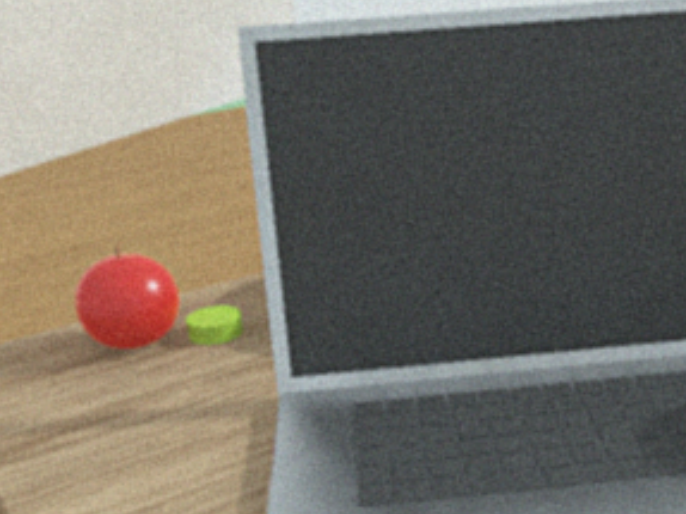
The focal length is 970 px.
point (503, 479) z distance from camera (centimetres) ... 47.9
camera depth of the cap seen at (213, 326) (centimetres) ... 70.8
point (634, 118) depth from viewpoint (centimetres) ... 58.3
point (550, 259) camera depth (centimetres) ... 59.0
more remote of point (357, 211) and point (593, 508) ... point (357, 211)
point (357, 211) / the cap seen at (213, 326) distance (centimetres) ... 17.4
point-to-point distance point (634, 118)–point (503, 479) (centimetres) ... 24.3
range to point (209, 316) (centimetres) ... 72.7
